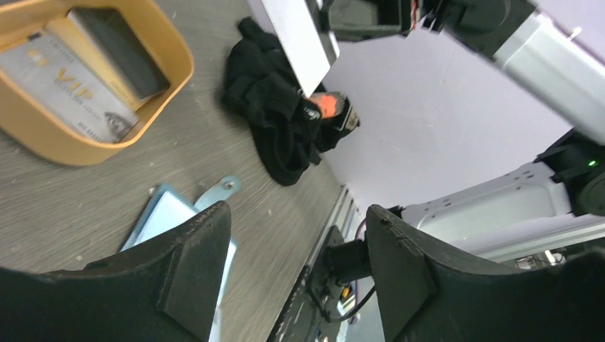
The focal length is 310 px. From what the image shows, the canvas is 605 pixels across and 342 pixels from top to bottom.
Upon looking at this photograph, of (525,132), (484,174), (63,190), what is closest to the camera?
(63,190)

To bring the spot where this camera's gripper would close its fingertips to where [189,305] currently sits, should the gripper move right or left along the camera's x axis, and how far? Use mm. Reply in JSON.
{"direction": "left", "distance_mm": 32}

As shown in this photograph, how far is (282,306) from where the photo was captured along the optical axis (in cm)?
37.2

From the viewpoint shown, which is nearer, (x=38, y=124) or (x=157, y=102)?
(x=38, y=124)

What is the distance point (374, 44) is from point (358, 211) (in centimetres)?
40.9

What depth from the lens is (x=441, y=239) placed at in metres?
0.433

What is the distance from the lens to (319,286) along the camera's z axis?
1.482ft

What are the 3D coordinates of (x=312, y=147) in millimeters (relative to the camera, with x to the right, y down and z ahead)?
(19, -51, 604)

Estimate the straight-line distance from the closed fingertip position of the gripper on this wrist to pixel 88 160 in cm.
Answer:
15.6

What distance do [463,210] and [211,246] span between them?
39.4cm

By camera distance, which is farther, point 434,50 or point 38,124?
point 434,50

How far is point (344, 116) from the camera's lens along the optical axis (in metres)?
0.677

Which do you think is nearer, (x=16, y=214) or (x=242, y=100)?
(x=16, y=214)

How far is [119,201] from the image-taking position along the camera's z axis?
24.0 cm

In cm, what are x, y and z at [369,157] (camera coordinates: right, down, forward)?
(16.8, -3.8, 76.8)

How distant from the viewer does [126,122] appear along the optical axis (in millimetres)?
257

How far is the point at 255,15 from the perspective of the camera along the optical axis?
0.713 m

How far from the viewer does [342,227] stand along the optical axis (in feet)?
2.182

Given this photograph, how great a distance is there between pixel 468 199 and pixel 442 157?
32.2cm

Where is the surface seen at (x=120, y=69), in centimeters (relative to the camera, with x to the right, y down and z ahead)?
(-16.2, -9.2, 27.2)

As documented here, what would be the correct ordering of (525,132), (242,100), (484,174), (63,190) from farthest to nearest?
(484,174) > (525,132) > (242,100) > (63,190)

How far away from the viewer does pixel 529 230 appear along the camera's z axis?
0.705m

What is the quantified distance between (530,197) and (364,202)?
45.0 centimetres

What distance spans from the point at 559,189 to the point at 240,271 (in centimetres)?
38.5

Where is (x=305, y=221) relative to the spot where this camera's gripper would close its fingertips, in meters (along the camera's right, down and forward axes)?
(0.008, 0.063, 0.369)

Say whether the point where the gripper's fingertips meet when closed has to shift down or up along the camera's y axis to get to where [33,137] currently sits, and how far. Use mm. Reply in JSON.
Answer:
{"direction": "up", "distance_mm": 40}

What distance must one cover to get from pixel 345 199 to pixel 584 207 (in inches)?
18.24
